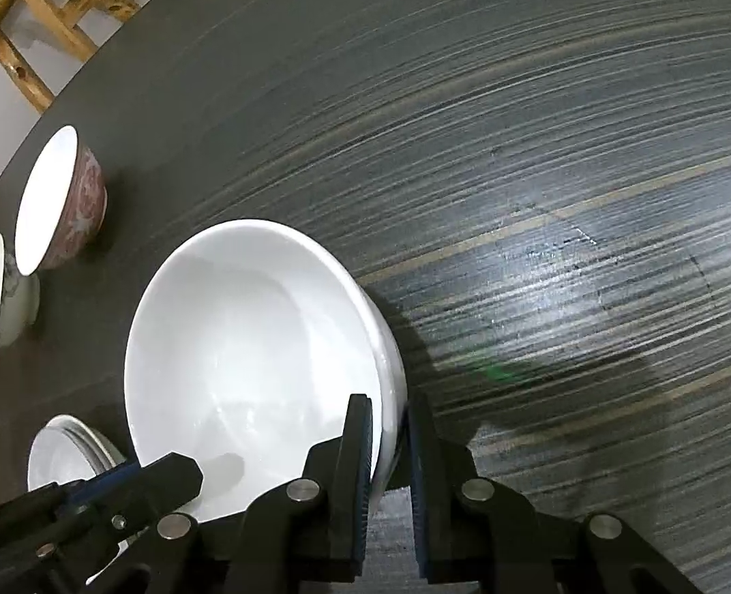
Out of pixel 127,483 and pixel 500,535, which one is the farther away? Pixel 127,483
Locate the table and estimate the distance from the camera (cm). If something is missing from the image, reply can't see it. 629,179, 13 cm
I want to know how far pixel 286,219 is from the camera. [cm] No need to be exact. 19 cm
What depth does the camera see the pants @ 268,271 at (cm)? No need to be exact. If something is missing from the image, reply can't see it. can't see it
